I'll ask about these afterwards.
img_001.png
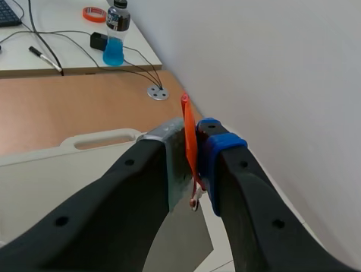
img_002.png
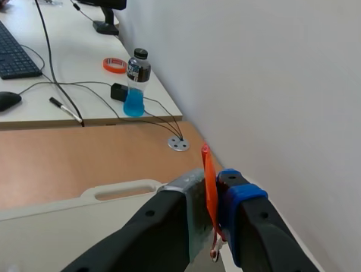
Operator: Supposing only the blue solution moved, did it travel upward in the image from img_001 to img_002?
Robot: no
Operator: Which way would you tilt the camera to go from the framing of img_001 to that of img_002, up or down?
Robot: up
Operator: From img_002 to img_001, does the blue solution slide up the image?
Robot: yes
